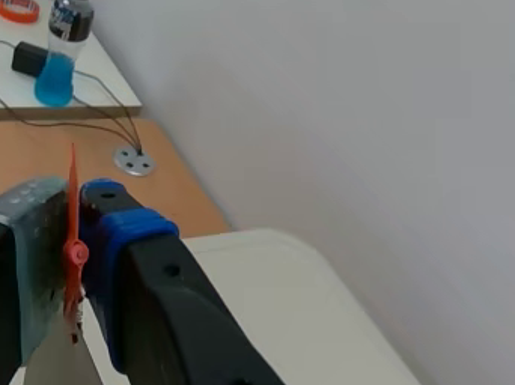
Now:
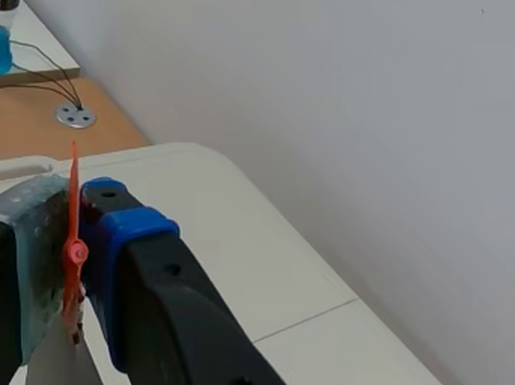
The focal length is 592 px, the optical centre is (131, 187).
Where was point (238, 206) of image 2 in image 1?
[333, 319]
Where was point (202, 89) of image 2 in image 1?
[282, 155]
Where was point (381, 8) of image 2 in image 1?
out of view
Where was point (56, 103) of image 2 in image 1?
[115, 145]
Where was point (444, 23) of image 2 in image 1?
out of view
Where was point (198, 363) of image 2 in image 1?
on the gripper
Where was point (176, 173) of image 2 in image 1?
[264, 270]
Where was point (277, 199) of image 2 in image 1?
[359, 293]
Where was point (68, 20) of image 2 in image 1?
[135, 53]
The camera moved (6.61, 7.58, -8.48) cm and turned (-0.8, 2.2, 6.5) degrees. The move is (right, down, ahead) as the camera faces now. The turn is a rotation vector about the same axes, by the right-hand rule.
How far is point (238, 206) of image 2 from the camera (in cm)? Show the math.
Match in image 1: (333, 319)
Lens distortion: small
Without the rotation = (333, 319) rotated by (0.8, -2.2, -6.5) degrees = (320, 287)
Shift in x = 320 - 238 = 82 px
Pixels from centre = 320 - 131 = 189 px
Depth = (focal length * move right - pixels from centre * move ahead) / shift = (592 * 6.61 - 189 * (-8.48)) / 82 = (3913.12 - (-1602.72)) / 82 = 5515.84 / 82 = 67.3 cm
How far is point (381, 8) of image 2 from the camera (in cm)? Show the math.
Match in image 1: out of view, so can't triangulate
Estimated depth: about 66.1 cm
